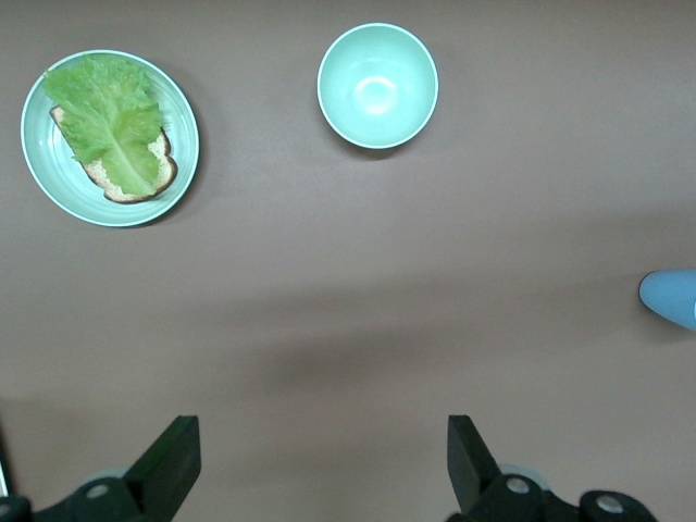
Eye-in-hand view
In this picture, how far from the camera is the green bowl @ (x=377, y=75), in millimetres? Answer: roughly 504 millimetres
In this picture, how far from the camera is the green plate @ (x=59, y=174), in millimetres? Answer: roughly 499 millimetres
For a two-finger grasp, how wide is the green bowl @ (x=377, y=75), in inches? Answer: roughly 5.3 inches
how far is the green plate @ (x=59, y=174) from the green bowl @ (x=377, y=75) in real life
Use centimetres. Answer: roughly 39.9 centimetres
